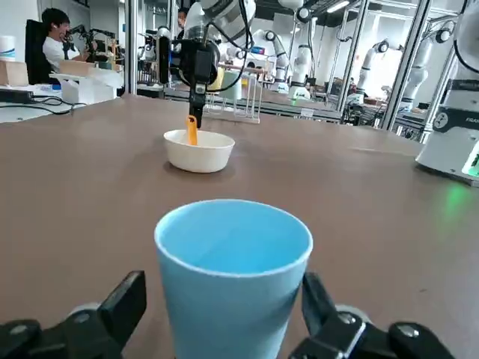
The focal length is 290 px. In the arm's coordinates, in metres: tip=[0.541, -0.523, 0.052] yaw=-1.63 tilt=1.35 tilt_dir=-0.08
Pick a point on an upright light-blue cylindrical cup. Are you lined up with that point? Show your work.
Upright light-blue cylindrical cup: pixel (233, 247)
Going straight down, the gripper lands at: (216, 351)
Offset right in the picture ≈ 0.003 m
Offset up in the picture ≈ 0.026 m
Picture right, in the arm's axes = (cos(yaw), sin(yaw)) = (cos(-1.63), sin(-1.63)) = (-0.059, -0.998)
Picture up, in the arm's axes = (-sin(yaw), cos(yaw)) = (0.998, -0.059)
Move = offset right × picture right + offset up × picture up = 0.003 × (-0.059, -0.998) + 0.026 × (0.998, -0.059) = (0.026, -0.005) m
Target = tip + move = (0.541, -0.523) + (0.026, -0.005) = (0.567, -0.528) m
Distance to move = √(0.026² + (-0.005)²) = 0.026 m
Lined up (within 0.02 m)? 0.026 ≥ 0.02, so no
